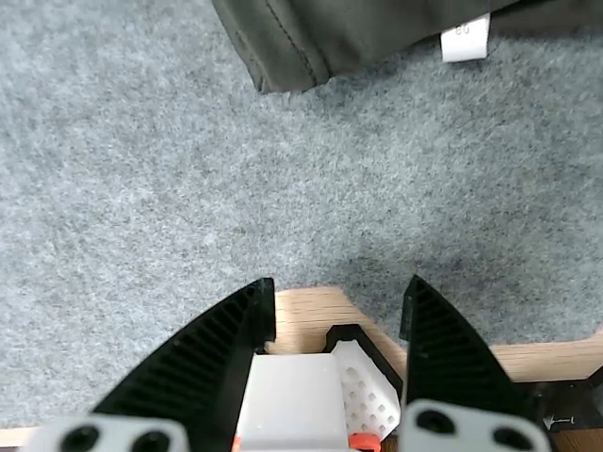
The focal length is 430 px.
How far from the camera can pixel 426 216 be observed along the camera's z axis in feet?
0.623

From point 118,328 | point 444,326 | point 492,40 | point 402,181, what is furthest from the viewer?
point 118,328

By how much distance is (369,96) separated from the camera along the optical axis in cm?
16.5

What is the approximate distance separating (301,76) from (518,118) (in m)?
0.088

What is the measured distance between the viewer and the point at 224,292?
8.31 inches

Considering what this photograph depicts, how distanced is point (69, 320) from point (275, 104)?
155mm

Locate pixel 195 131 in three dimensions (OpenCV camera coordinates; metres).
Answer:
(-0.038, -0.037, 0.172)

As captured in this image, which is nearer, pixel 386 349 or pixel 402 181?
pixel 402 181

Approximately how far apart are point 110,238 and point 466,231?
16.2cm

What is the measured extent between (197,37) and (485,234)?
147 mm

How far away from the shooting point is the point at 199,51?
0.157 m

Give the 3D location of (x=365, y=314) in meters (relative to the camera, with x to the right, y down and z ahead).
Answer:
(0.038, 0.047, 0.218)

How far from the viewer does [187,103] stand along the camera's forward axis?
16.6cm

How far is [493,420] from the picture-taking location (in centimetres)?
7.4

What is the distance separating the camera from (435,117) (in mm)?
169

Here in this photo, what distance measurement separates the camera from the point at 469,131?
6.73 inches

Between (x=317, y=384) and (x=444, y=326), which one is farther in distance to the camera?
(x=317, y=384)

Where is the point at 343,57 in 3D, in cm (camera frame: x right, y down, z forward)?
(1.9, -5.8, 15.1)

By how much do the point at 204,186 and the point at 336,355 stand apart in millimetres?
107

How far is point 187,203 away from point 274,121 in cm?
5.4

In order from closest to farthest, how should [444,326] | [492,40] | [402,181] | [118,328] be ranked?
[444,326] → [492,40] → [402,181] → [118,328]

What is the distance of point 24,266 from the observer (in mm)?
205

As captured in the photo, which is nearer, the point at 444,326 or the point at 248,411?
the point at 444,326
